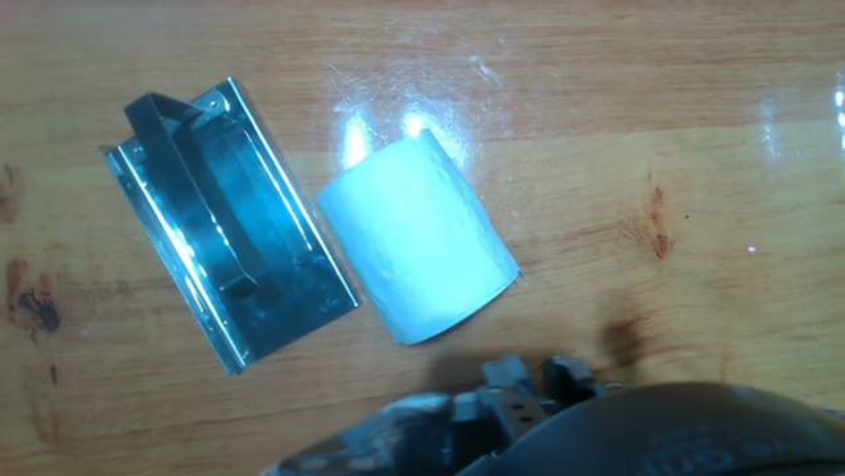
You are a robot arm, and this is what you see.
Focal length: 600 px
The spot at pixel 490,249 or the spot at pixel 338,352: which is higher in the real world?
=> the spot at pixel 490,249
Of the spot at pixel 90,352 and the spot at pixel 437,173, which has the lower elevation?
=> the spot at pixel 90,352
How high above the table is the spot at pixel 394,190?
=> 8.6 cm
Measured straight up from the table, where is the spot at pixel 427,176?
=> 7.9 cm
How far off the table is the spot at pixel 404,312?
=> 6.8 cm
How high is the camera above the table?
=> 43.0 cm
